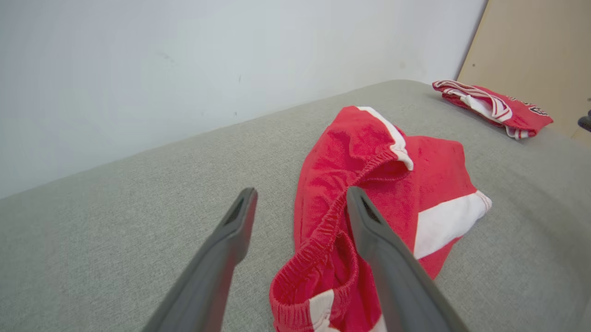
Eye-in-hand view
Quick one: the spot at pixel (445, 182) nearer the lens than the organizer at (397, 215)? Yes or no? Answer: I can't find the organizer in this picture.
